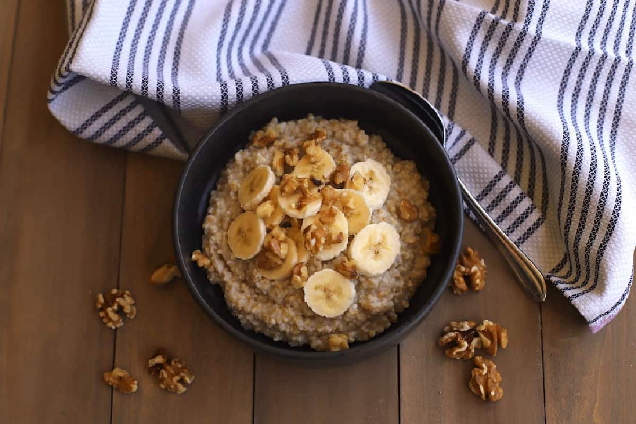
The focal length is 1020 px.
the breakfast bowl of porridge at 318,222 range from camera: 569 mm.
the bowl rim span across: 156 mm.
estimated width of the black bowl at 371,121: 166 mm.
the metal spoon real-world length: 161 mm.
